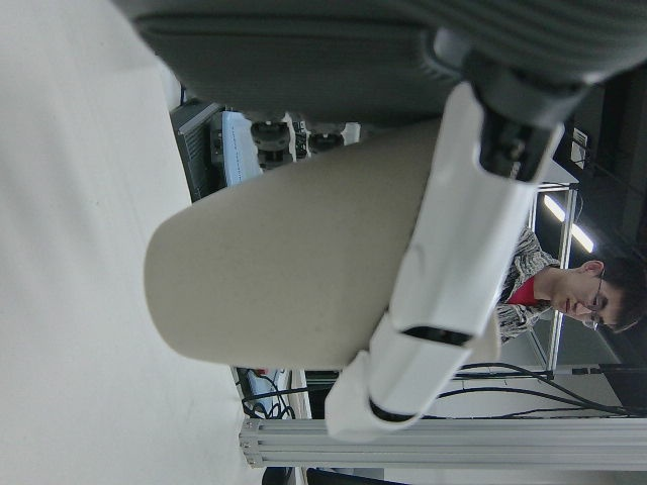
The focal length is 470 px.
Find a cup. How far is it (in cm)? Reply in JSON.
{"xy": [283, 268], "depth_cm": 11.2}
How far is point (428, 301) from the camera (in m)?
0.086
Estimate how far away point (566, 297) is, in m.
1.409
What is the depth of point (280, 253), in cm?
11.3
